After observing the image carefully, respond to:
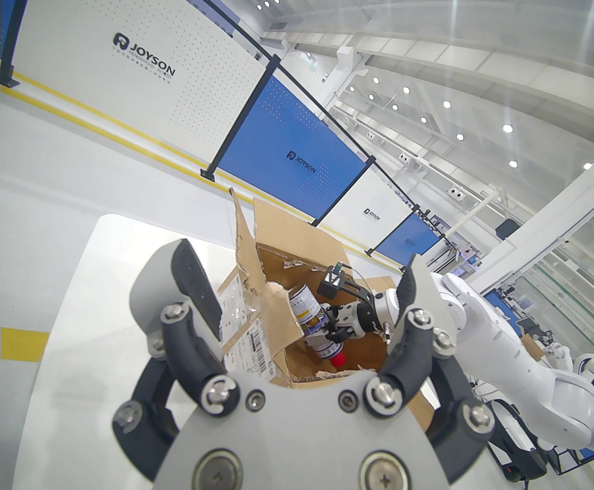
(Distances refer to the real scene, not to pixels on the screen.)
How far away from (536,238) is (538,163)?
9.017 feet

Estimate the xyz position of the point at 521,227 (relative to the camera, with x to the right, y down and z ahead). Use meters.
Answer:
(5.237, -0.423, 4.998)

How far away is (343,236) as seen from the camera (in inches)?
130.82

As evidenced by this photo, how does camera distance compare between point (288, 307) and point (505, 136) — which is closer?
point (288, 307)

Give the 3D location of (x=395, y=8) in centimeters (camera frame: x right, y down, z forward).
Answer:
(273.9, -712.0, 603.1)

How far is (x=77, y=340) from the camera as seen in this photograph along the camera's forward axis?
0.858 feet

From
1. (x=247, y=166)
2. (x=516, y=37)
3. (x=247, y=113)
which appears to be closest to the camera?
(x=247, y=113)

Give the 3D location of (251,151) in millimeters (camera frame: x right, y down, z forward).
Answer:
(-494, -902, 2095)

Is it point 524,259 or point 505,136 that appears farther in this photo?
point 505,136

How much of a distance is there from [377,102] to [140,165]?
9071 mm

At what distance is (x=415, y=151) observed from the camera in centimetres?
755.1

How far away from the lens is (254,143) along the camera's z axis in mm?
2059

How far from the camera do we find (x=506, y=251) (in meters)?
5.086

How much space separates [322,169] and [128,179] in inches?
70.05

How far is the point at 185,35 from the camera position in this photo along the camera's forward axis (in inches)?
55.72

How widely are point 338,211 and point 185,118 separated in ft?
6.464

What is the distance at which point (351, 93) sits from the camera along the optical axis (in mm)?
8490

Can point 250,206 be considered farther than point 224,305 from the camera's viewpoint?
Yes

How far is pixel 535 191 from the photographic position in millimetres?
5914

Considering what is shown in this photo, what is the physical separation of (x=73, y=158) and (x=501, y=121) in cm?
892.2

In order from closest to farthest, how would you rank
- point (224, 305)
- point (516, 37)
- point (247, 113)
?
point (224, 305) → point (247, 113) → point (516, 37)

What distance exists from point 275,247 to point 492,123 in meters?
8.701

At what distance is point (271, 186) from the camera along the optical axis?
2.416 m
